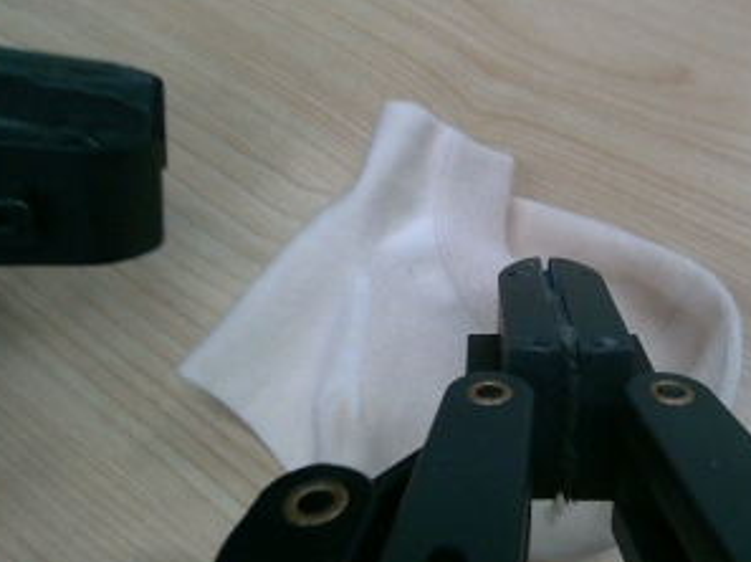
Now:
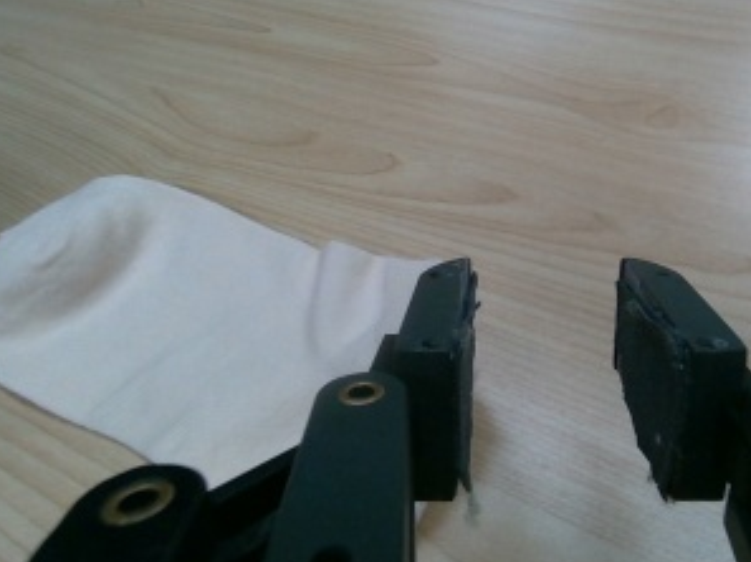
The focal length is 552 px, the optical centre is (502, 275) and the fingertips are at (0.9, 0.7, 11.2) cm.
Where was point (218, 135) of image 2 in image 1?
[551, 53]
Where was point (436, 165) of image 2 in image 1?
out of view
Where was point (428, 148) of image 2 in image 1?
out of view
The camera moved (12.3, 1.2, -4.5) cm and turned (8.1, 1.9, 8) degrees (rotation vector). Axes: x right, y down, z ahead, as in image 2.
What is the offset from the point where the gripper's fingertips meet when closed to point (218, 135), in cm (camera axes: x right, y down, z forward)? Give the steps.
Match in image 1: (551, 53)
Lens distortion: small
Without the rotation = (551, 53) rotated by (-8.1, -1.9, -8) degrees = (506, 136)
Parallax in x = 506 - 218 = 288 px
Pixels from centre = 506 - 502 = 4 px
Depth = (focal length * move right - pixels from centre * move ahead) / parallax = (552 * 12.3 - 4 * (-4.5)) / 288 = (6789.6 - (-18)) / 288 = 6807.6 / 288 = 23.6 cm
Right of the camera = (x - centre x) * depth / focal length = (218 - 502) * 23.6 / 552 = -12.1 cm
Down from the camera = (y - centre y) * depth / focal length = (135 - 275) * 23.6 / 552 = -6.0 cm
From the fingertips = (right, down, depth) - fingertips = (-12.1, -6.0, 23.6) - (0.9, 0.7, 11.2) = (-13.0, -6.7, 12.4) cm
Between the fingers? no
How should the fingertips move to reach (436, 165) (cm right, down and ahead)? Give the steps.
Match in image 1: out of view, so can't triangulate
Depth by eye ~ 21.0 cm
Right of the camera = (x - centre x) * depth / focal length = (436 - 502) * 21.0 / 552 = -2.5 cm
Down from the camera = (y - centre y) * depth / focal length = (165 - 275) * 21.0 / 552 = -4.2 cm
From the fingertips = (right, down, depth) - fingertips = (-2.5, -4.2, 21.0) - (0.9, 0.7, 11.2) = (-3.4, -4.9, 9.8) cm
Between the fingers? no
